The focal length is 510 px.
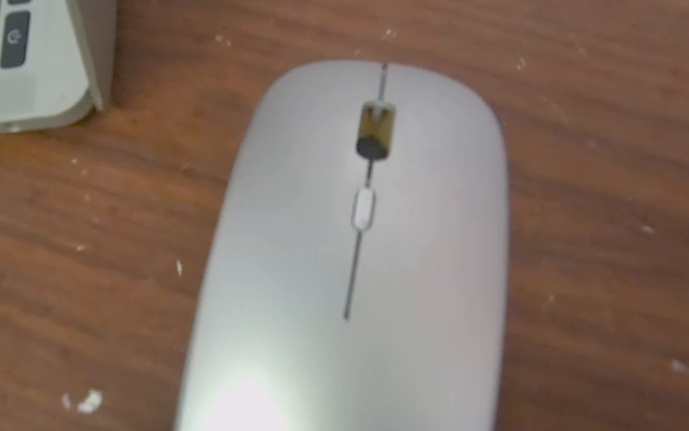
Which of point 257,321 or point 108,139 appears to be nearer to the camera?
point 257,321

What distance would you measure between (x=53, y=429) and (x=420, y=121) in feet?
0.334

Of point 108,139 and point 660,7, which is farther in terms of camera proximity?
point 660,7

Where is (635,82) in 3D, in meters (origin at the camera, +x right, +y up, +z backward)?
(0.067, 0.029, -0.143)

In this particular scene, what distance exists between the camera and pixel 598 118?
0.138 m

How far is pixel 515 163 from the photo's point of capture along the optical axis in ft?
0.436

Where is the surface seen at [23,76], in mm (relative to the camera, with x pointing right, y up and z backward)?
(-84, 34, -123)

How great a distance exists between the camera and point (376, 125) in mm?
110

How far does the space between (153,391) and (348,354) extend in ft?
0.158

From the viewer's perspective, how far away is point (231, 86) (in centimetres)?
13.6

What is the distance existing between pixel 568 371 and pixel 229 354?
71 millimetres

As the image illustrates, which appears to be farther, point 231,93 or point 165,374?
point 231,93

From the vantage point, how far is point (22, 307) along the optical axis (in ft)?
0.367

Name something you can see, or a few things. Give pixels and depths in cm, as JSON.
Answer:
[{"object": "silver mouse", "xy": [344, 352], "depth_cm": 9.2}]

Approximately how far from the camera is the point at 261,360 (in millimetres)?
91

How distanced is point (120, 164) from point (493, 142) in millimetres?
88

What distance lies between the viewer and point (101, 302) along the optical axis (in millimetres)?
114

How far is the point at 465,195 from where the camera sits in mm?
106
